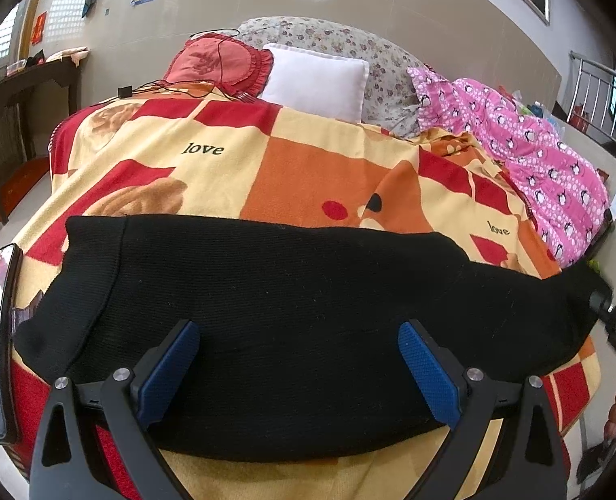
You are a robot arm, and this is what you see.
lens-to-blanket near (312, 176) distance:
275 millimetres
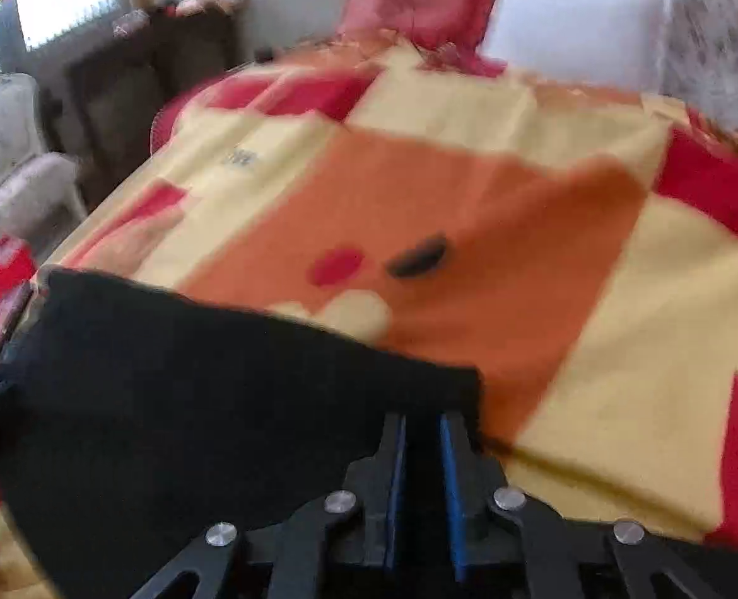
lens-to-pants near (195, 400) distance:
135 millimetres
